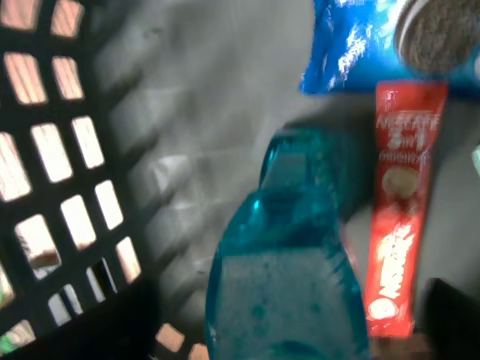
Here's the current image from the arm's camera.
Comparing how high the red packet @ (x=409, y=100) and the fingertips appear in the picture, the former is higher.
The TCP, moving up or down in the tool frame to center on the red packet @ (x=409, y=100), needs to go 1.5 inches up.
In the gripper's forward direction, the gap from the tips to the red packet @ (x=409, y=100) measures 3.4 inches.
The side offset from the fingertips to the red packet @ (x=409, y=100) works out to 2.3 inches to the right.
